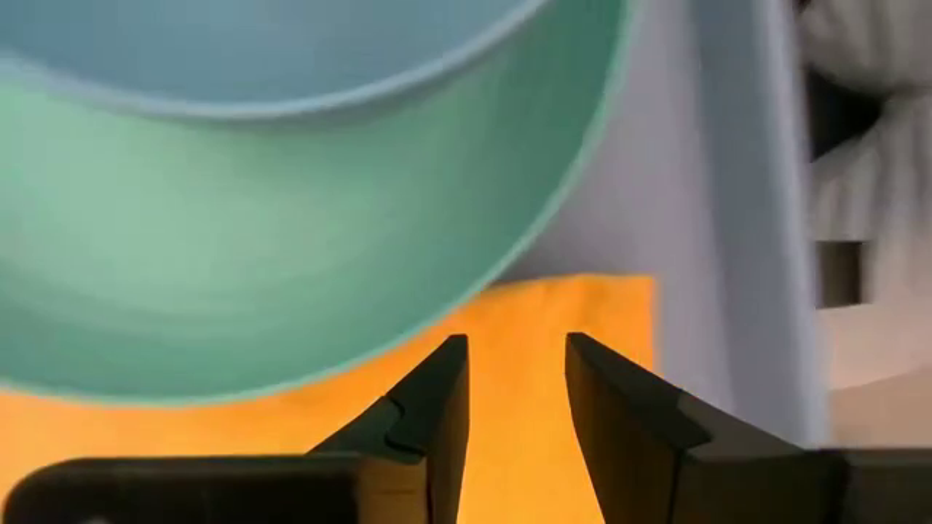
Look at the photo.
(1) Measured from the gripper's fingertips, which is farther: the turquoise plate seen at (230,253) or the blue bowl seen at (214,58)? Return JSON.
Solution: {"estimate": "blue bowl"}
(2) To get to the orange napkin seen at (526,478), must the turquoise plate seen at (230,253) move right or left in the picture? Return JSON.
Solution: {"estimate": "right"}
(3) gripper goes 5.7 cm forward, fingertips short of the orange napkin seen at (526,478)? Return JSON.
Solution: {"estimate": false}
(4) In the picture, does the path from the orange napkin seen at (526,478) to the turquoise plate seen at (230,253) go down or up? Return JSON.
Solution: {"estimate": "up"}
